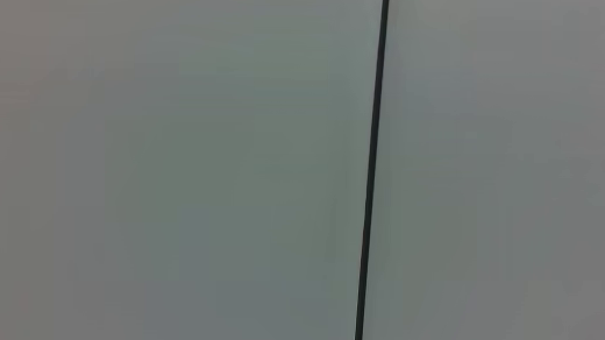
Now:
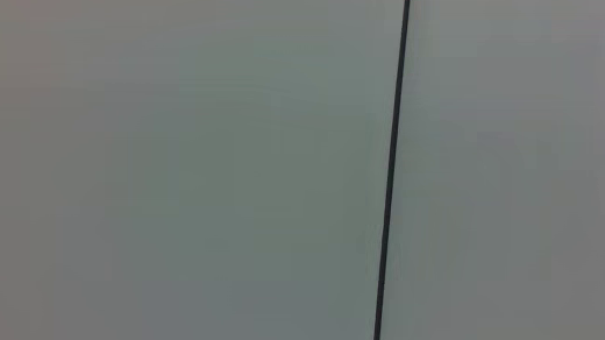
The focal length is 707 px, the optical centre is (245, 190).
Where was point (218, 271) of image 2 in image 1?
[162, 275]
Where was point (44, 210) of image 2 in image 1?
out of view
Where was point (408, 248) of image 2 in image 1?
[396, 244]
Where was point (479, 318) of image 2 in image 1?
[482, 328]
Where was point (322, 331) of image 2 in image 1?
out of view
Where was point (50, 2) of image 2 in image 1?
out of view
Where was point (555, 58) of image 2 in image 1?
[568, 14]
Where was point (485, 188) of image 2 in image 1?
[487, 170]
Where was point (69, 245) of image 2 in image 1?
out of view
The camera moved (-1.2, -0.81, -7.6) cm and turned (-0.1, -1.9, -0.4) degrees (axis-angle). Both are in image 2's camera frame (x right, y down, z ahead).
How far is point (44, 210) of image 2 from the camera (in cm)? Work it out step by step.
Match in image 1: out of view, so can't triangulate
Depth by eye ~ 40.8 cm
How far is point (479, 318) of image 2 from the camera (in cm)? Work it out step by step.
Match in image 1: (482, 328)
Lens distortion: small
With the camera's turn undone = (482, 328) rotated by (0.1, 1.9, 0.4) degrees = (507, 330)
Disparity in x = 507 - 479 = 28 px
Pixels from centre = 507 - 245 = 262 px
Depth = (focal length * move right - pixels from centre * move ahead) / disparity = (707 * (-1.2) - 262 * (-7.6)) / 28 = (-848.4 - (-1991.2)) / 28 = 1142.8 / 28 = 40.8 cm
